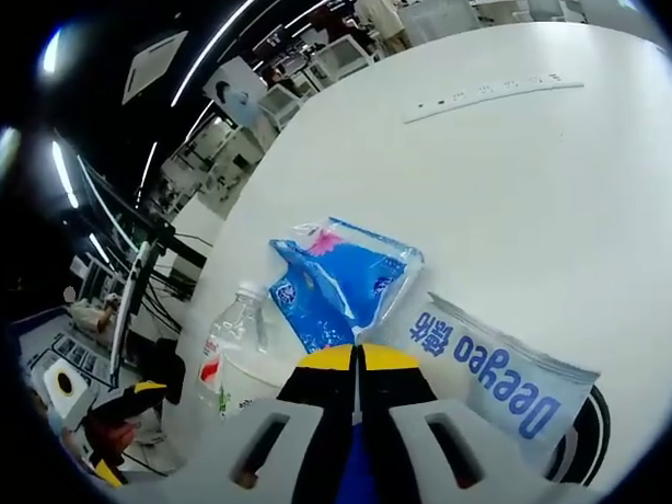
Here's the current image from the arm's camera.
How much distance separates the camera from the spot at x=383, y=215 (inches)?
8.2 inches
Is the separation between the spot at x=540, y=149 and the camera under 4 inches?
No
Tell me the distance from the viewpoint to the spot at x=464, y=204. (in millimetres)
159 millimetres
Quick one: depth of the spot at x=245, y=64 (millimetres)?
3699 millimetres
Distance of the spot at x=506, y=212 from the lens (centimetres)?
13.2 centimetres
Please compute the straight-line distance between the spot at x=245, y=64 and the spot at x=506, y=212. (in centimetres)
600.0 centimetres
